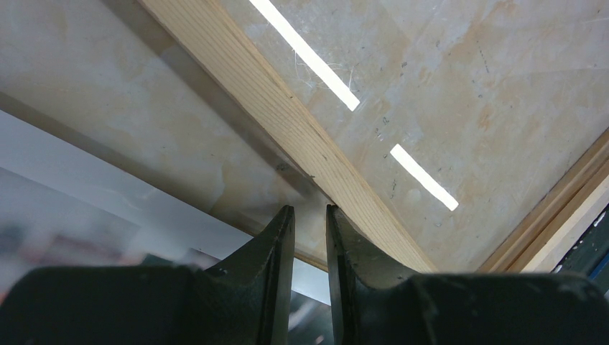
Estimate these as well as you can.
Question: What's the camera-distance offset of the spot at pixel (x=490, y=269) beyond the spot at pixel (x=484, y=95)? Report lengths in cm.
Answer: about 5.7 centimetres

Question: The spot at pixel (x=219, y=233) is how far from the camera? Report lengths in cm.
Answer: about 13.8 centimetres

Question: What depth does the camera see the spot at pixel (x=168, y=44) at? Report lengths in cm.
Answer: about 11.0 centimetres

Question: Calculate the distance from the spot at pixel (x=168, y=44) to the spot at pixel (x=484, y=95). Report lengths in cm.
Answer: about 17.0 centimetres

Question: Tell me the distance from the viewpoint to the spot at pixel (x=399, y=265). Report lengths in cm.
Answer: about 8.0 centimetres

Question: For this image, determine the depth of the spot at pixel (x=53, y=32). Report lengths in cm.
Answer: about 9.6 centimetres

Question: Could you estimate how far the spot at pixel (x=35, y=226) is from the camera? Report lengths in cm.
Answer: about 10.8 centimetres

